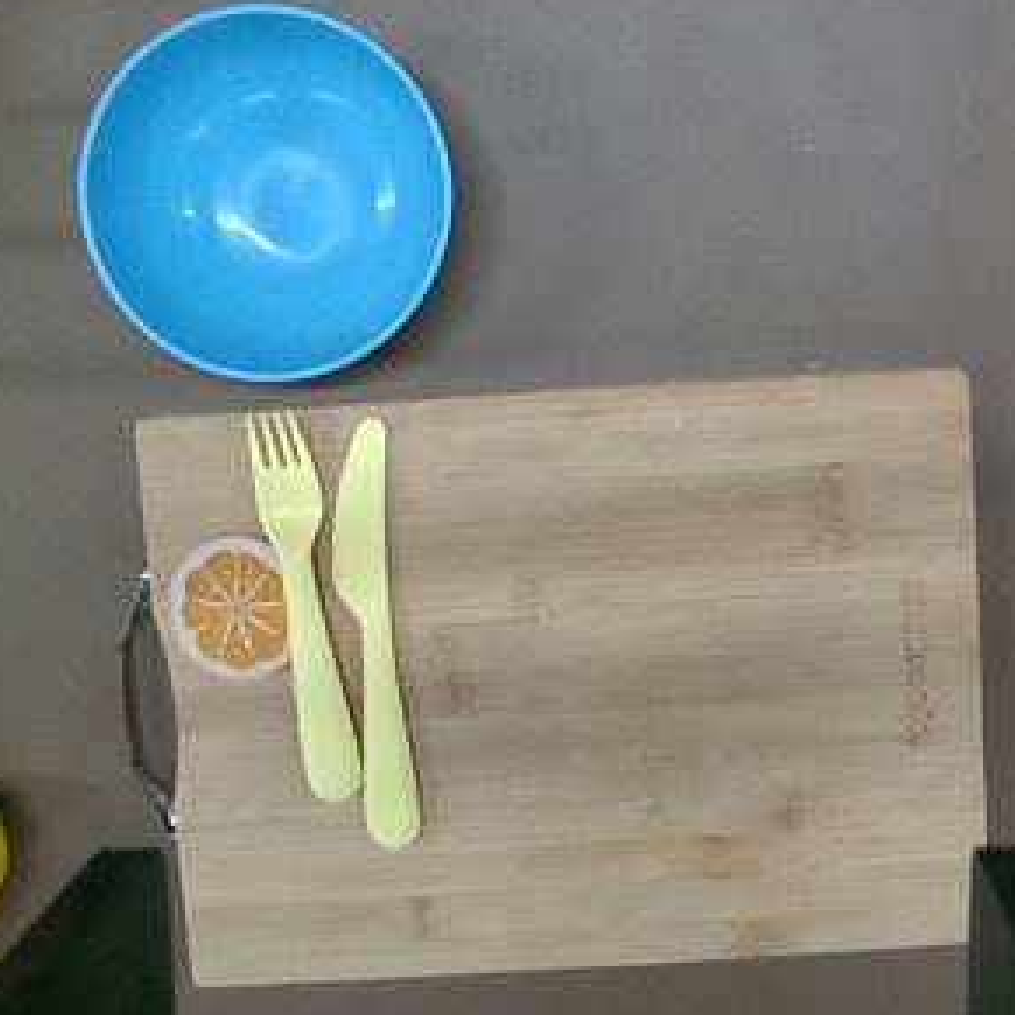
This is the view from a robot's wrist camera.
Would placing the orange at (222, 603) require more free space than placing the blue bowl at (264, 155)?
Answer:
no
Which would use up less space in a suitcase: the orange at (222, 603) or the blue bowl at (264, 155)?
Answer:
the orange
